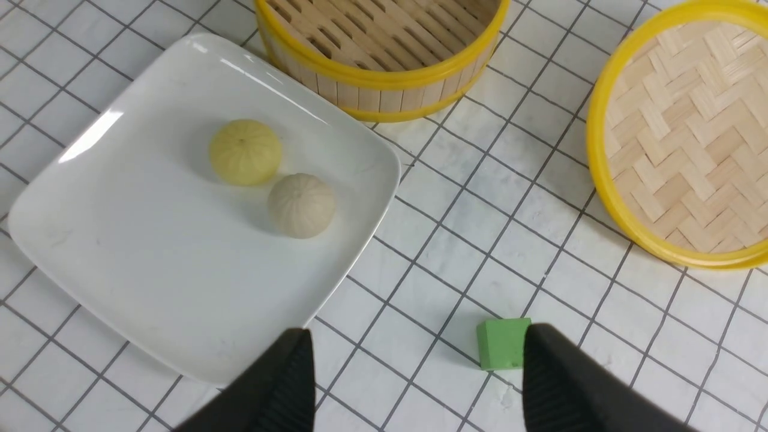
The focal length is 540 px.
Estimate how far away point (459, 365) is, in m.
0.42
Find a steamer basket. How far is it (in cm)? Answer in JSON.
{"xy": [390, 56], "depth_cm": 47.7}
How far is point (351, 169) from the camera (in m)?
0.46
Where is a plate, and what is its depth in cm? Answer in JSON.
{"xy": [153, 239], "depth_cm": 43.3}
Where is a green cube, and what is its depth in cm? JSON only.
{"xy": [500, 332], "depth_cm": 39.2}
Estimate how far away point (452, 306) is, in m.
0.43
